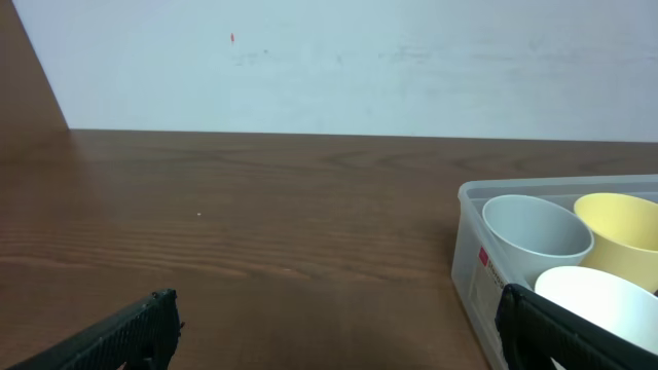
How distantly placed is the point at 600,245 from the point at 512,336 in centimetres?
21.5

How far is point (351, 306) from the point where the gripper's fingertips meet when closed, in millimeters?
214

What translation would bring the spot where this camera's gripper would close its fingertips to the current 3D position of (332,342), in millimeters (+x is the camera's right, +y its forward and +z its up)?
(1, 170, -92)

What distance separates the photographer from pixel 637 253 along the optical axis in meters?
0.23

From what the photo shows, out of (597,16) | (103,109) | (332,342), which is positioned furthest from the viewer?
(103,109)

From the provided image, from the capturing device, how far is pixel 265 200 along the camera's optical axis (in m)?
0.44

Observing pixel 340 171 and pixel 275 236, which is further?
pixel 340 171

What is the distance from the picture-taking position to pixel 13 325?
279 millimetres

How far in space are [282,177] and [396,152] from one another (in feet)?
0.64

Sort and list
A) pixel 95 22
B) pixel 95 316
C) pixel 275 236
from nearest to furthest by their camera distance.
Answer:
pixel 95 316
pixel 275 236
pixel 95 22

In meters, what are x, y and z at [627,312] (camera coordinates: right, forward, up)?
(0.167, 0.187, -0.072)

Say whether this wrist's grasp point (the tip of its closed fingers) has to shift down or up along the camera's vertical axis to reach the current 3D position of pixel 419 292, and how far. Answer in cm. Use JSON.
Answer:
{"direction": "down", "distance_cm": 6.5}

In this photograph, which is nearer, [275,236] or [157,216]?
[275,236]

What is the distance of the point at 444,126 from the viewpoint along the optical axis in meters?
0.59

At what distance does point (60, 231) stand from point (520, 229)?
1.604ft

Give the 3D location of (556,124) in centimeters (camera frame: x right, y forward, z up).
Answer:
(39.1, 57.6, 10.6)

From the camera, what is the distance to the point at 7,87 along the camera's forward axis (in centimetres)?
53.7

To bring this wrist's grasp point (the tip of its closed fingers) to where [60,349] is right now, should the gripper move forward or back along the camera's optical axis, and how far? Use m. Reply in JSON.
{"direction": "back", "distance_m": 0.034}

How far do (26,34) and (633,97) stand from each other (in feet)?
3.37

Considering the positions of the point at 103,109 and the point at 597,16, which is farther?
the point at 103,109

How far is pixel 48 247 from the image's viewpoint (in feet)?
1.18

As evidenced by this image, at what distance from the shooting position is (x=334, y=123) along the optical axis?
59.6 cm

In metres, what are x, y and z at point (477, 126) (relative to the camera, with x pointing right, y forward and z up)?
(0.256, 0.585, 0.103)

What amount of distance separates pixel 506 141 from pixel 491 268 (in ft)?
1.48

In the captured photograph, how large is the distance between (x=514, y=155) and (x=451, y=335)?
381mm

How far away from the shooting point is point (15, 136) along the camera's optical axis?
0.56 metres

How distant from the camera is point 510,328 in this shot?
0.288 ft
